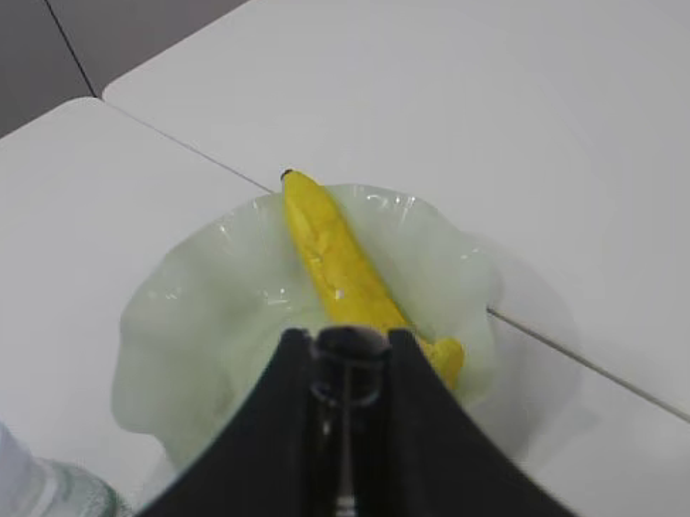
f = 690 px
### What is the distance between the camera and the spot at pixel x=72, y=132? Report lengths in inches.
about 27.7 in

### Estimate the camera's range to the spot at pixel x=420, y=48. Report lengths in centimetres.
about 68.9 cm

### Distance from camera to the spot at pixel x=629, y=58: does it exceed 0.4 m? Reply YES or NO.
YES

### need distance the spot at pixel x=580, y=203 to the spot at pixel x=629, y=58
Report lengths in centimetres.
about 19.7 cm

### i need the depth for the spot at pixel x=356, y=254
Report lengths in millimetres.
about 439 mm

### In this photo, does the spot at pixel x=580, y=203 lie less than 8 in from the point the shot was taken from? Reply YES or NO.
NO

